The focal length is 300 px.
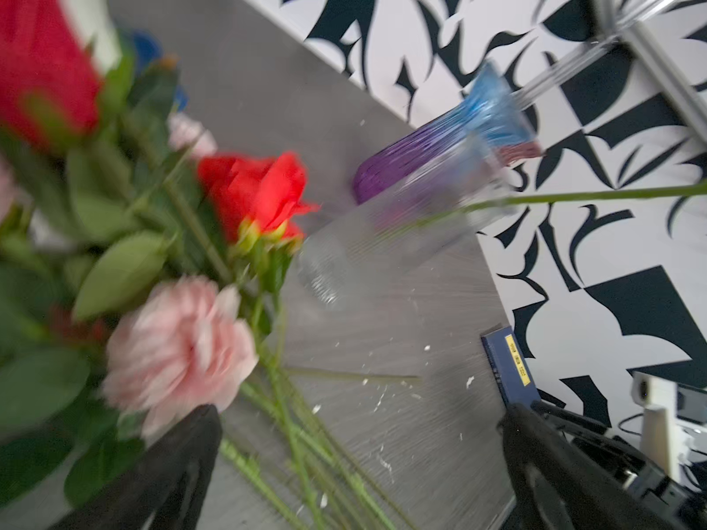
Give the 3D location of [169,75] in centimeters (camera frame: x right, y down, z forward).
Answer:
(-13.1, -12.7, 20.9)

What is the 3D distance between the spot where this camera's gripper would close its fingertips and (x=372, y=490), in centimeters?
24.0

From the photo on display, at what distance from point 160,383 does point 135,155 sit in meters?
0.12

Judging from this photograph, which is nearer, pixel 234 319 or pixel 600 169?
pixel 234 319

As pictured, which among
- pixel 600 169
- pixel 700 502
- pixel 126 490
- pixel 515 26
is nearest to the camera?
pixel 126 490

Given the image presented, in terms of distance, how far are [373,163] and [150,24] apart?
278mm

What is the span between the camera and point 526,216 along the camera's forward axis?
0.76 metres

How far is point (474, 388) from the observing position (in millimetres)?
479

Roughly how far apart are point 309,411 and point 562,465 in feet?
0.76

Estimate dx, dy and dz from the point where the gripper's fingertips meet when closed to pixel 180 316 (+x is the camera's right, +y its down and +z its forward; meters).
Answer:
(-0.085, -0.024, 0.051)

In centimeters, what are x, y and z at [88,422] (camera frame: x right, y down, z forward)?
(-13.7, 7.6, 15.8)

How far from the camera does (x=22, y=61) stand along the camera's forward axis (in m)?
0.10

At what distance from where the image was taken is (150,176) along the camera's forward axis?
17.6 cm

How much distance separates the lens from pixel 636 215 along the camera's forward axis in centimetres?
60.9

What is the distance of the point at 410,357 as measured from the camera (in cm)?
39.4

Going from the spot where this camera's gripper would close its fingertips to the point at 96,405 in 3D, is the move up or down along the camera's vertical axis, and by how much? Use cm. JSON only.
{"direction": "down", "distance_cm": 2.2}

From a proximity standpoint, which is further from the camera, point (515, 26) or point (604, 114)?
point (604, 114)

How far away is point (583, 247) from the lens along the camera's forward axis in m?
0.67

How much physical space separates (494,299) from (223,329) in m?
0.66

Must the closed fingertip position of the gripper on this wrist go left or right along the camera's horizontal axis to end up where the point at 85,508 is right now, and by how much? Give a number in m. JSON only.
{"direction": "left", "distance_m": 0.056}

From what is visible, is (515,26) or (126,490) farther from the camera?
(515,26)

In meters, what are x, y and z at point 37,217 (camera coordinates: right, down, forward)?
(-0.145, -0.020, 0.137)

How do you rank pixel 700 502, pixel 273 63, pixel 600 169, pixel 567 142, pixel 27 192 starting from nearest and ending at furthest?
pixel 27 192 < pixel 700 502 < pixel 273 63 < pixel 600 169 < pixel 567 142

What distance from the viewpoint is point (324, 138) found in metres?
0.44

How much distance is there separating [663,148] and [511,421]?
2.678ft

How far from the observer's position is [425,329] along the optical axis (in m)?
0.44

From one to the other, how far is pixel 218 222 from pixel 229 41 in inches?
11.84
